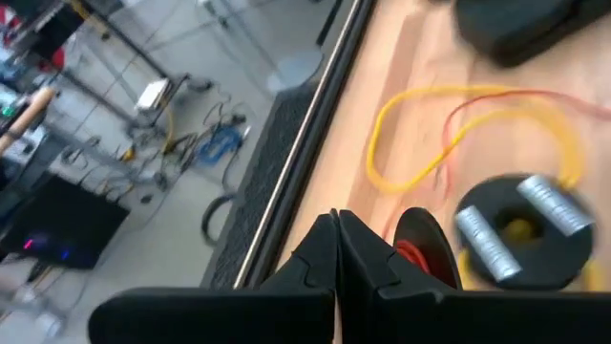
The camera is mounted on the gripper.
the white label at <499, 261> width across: 15 millimetres
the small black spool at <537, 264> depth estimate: 161 millimetres
